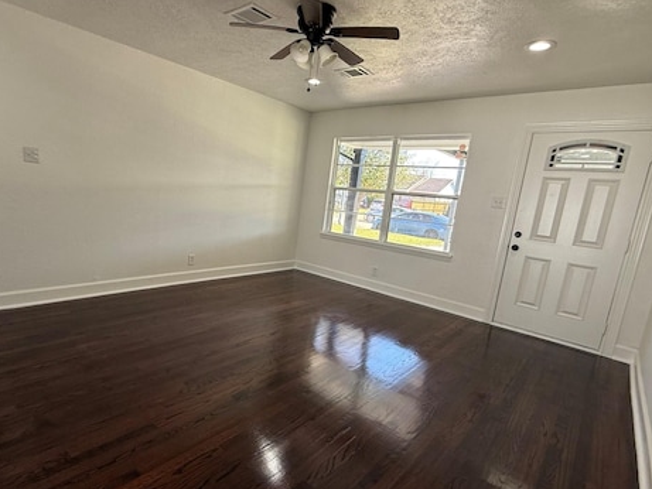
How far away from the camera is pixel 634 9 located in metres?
2.44

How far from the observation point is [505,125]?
437cm

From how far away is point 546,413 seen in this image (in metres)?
2.57

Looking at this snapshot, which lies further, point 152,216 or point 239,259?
point 239,259

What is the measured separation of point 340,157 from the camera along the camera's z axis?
18.8 feet

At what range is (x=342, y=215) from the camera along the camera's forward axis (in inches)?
227

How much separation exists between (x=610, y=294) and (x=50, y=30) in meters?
5.80

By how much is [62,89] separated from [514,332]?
17.2 ft

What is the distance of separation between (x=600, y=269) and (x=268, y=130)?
426cm

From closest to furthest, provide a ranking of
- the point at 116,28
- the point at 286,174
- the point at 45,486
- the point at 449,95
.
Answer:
the point at 45,486 → the point at 116,28 → the point at 449,95 → the point at 286,174

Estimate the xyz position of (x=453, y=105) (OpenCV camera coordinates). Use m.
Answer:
(1.51, -1.69, 4.66)

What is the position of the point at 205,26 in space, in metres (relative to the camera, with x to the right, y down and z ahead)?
(-1.02, -1.81, 2.93)

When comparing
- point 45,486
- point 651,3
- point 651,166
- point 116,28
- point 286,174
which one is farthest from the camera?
point 286,174

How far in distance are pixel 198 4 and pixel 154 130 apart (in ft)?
5.46

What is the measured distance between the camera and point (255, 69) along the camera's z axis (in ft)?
12.9

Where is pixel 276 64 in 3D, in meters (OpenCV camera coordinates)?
(-0.54, -1.85, 3.70)

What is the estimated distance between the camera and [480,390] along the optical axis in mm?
2750

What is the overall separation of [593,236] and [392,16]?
2977mm

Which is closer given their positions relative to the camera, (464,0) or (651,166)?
(464,0)

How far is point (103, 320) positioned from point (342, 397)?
2.27 metres

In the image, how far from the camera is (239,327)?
10.9 ft

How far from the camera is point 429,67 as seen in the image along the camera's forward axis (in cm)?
358

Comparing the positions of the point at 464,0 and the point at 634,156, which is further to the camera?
the point at 634,156
